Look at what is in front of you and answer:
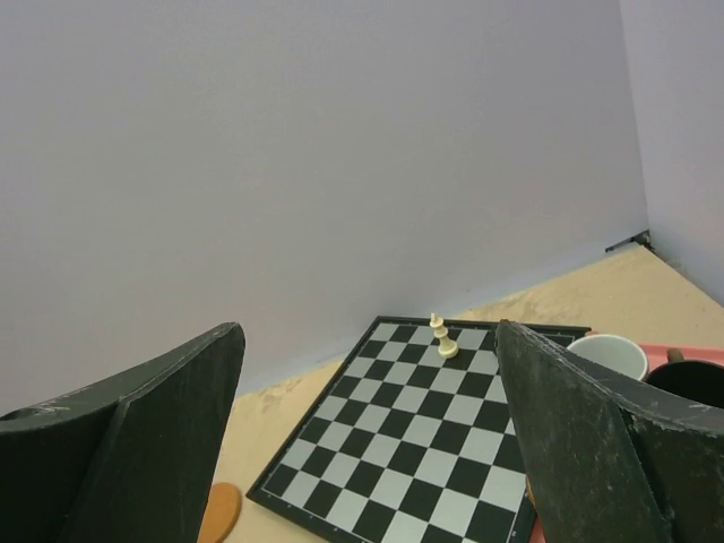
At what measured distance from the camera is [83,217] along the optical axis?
0.610 meters

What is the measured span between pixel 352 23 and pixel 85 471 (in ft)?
1.775

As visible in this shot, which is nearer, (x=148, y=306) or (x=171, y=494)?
(x=171, y=494)

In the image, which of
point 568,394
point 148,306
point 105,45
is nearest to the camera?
point 568,394

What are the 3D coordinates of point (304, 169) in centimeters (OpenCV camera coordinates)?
(-8.7, -14.4, 58.6)

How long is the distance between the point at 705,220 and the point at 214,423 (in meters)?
0.561

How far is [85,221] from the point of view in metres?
0.612

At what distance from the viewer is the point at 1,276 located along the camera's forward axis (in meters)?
0.650

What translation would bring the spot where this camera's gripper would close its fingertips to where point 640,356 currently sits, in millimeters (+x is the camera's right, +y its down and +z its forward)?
(224, 47, 214)

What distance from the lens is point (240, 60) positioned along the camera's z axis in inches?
20.53

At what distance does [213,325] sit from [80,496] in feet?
2.192

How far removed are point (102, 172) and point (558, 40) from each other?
59.4 cm

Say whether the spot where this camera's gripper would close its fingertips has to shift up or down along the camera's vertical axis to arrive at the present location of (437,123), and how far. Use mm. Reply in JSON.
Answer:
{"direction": "up", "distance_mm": 213}

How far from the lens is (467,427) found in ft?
1.525

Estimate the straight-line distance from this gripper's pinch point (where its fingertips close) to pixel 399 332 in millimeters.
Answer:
506

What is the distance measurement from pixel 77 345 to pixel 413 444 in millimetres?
577

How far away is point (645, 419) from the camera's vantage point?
0.228 feet

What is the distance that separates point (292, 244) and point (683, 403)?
1.932 feet

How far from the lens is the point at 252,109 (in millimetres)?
548

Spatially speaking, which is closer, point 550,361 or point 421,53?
point 550,361

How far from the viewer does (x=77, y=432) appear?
0.067 metres

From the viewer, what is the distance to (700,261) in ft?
1.713

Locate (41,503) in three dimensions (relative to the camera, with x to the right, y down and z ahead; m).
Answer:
(-0.046, 0.032, 0.062)

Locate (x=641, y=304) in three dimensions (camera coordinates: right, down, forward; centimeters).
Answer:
(32.3, 3.2, 52.6)

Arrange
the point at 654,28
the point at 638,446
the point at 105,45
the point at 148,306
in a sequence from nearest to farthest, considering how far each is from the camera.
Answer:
the point at 638,446
the point at 654,28
the point at 105,45
the point at 148,306

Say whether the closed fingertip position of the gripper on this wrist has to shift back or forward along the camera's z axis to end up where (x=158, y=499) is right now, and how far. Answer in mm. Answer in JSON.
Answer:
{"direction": "back", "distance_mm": 57}

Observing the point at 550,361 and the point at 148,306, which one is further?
the point at 148,306
